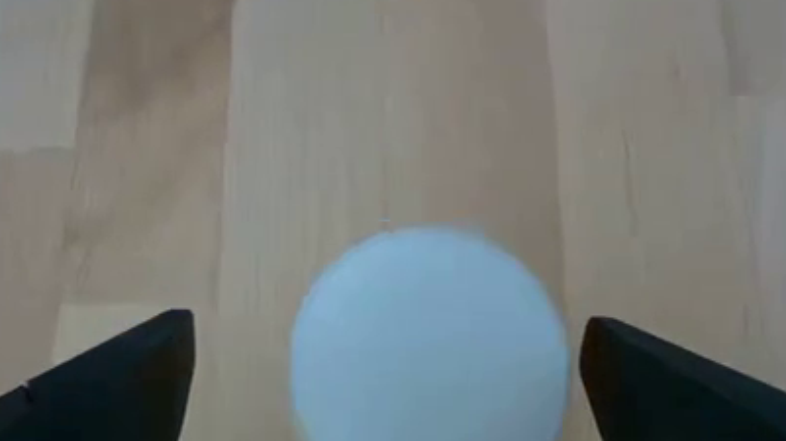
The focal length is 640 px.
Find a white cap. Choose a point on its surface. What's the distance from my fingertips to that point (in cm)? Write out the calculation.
Where the fingertips would meet: pixel (391, 346), depth: about 11.0 cm
White cap: pixel (430, 369), depth: about 10.0 cm
Ahead = object depth - fingertip depth = 10.0 - 11.0 = -1.0 cm
Right of the fingertips: about 0.5 cm
Down from the fingertips: about 0.2 cm
Distance = sqrt(ahead^2 + right^2 + down^2) = sqrt((-1.0)^2 + 0.5^2 + 0.2^2) = 1.1 cm
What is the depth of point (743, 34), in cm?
17.4
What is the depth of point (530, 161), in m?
0.174
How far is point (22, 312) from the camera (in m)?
0.184
